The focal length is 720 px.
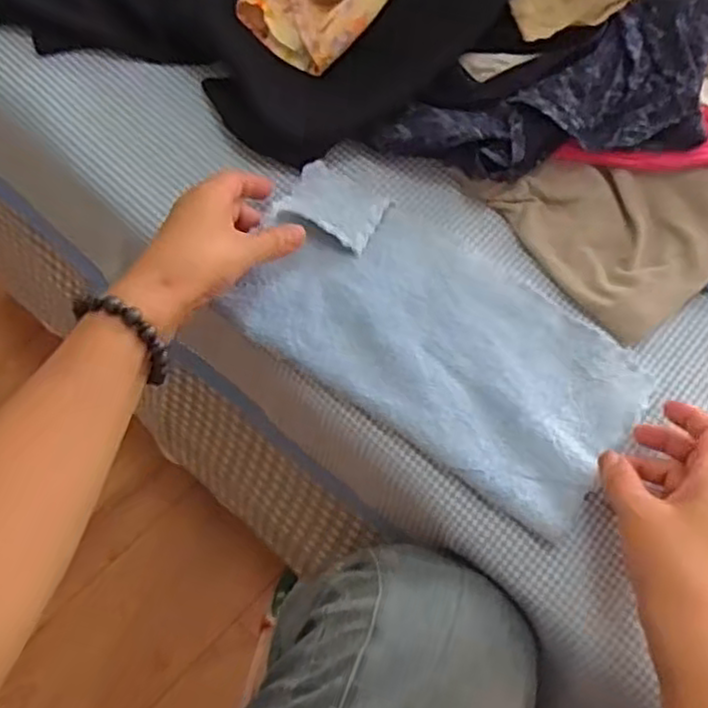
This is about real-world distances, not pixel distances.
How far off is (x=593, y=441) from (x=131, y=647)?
664mm

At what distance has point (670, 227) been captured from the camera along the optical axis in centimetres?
52.3

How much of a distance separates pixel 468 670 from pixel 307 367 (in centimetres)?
20.9

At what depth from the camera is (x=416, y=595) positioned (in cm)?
44.7

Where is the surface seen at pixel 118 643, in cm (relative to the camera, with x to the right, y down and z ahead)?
(-28.7, 35.3, 88.0)

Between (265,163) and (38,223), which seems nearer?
(265,163)

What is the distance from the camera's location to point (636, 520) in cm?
39.7

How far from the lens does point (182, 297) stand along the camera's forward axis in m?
0.412

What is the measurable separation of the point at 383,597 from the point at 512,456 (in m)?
0.120

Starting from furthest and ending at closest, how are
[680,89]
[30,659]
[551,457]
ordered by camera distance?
[30,659] → [680,89] → [551,457]

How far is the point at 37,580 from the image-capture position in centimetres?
35.5

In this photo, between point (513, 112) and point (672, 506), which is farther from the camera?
point (513, 112)

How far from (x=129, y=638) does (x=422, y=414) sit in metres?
0.609

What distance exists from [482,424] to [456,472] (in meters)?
0.036

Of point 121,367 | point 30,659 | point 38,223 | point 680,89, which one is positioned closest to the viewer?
point 121,367

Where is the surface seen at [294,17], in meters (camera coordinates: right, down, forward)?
(-0.046, -0.258, 0.553)

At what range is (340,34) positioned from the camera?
1.751 ft

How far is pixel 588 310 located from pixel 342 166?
208mm

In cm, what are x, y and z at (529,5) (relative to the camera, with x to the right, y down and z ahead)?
(13.0, -25.8, 53.4)

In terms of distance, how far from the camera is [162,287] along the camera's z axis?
1.317 ft

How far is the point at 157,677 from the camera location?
0.878m

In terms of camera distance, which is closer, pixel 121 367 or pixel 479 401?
pixel 121 367

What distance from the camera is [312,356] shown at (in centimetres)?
48.0
